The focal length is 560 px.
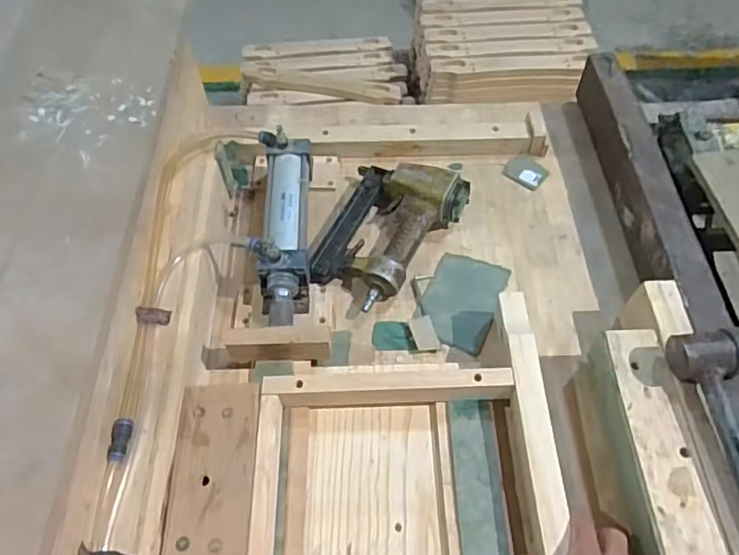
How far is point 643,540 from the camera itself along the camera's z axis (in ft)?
1.769

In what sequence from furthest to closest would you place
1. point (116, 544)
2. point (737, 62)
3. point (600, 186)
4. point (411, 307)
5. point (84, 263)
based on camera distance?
1. point (737, 62)
2. point (600, 186)
3. point (411, 307)
4. point (84, 263)
5. point (116, 544)

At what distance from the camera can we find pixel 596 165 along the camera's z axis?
2.790ft

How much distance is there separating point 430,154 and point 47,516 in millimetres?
667

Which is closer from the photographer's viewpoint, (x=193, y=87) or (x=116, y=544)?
(x=116, y=544)

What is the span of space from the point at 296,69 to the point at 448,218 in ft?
3.954

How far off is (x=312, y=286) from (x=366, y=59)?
4.383 ft

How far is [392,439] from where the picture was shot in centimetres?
62.2

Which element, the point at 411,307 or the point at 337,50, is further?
the point at 337,50

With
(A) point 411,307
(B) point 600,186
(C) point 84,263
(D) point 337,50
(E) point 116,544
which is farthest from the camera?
(D) point 337,50

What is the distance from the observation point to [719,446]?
53.7 centimetres

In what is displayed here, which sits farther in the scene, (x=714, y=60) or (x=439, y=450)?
(x=714, y=60)

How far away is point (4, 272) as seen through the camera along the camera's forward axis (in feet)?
1.858

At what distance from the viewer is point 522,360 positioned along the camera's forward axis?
60.6 centimetres

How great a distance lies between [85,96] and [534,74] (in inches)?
48.80

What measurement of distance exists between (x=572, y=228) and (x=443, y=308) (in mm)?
238

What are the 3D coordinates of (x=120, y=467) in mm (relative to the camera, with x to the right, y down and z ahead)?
(-237, 180, 530)

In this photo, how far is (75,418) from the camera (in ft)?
1.610

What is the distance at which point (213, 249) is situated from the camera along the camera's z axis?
2.477ft

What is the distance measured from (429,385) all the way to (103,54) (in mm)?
612

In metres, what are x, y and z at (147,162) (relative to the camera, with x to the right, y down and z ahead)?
(-0.265, -0.137, 0.665)

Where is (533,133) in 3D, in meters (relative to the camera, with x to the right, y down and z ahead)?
(0.250, -0.219, 0.850)

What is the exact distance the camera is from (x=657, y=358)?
604mm
